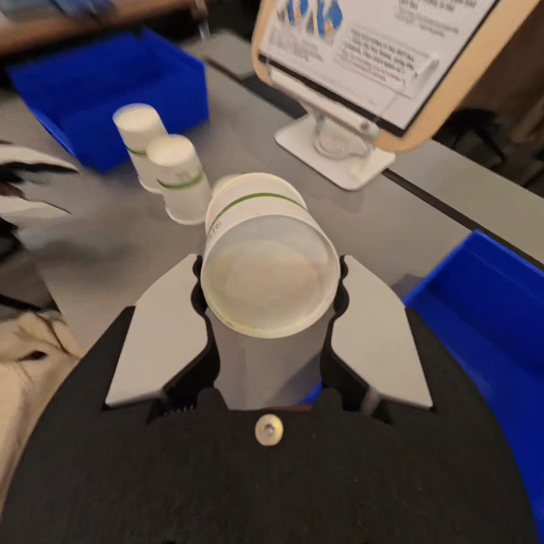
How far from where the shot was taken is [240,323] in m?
0.114

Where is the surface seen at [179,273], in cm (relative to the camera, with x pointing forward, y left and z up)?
(10.5, 4.3, -0.1)

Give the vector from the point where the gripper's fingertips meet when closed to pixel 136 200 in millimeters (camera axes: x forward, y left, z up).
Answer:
(271, 245, 120)

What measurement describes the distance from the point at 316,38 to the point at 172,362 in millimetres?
453

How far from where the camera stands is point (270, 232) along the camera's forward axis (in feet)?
0.319

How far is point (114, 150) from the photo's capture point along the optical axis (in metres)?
0.426

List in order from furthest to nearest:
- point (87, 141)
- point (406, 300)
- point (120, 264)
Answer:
point (87, 141) > point (120, 264) > point (406, 300)

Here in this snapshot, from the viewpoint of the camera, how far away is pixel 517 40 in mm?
990

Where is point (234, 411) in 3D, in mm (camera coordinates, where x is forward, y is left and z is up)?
(52, 9, -32)

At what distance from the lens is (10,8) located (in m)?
0.522

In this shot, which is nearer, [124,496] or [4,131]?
[124,496]

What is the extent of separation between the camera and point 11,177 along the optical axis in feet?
0.940

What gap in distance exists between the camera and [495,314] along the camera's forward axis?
0.982 ft

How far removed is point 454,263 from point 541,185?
1.964m

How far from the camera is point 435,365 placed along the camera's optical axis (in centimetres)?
6.7

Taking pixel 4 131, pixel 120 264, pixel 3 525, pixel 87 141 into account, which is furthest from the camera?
pixel 4 131

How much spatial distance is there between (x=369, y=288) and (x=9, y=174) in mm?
431

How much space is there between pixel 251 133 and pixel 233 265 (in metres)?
0.514

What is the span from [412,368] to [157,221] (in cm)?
42.1

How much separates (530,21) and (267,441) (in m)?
1.760

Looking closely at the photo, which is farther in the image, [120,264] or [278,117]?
[278,117]

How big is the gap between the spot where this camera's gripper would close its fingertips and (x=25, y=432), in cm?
39.2

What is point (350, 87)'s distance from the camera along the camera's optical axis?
0.319 m

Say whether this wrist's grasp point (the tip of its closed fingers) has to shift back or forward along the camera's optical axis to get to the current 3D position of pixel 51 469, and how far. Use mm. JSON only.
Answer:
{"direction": "back", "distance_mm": 97}

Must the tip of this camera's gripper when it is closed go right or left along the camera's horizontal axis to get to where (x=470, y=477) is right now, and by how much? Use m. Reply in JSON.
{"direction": "right", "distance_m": 0.041}

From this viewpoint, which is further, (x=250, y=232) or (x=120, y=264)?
(x=120, y=264)

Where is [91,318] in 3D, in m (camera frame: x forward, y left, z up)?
(0.316, 0.251, -0.064)
